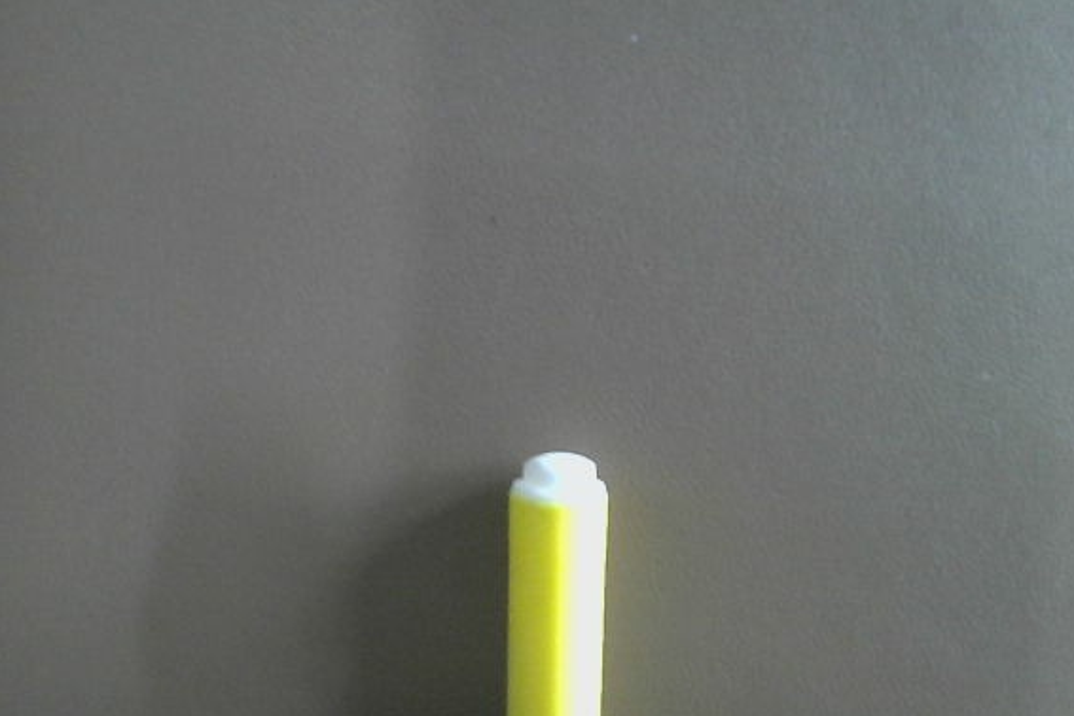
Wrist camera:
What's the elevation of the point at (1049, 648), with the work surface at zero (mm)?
Roughly 0 millimetres.

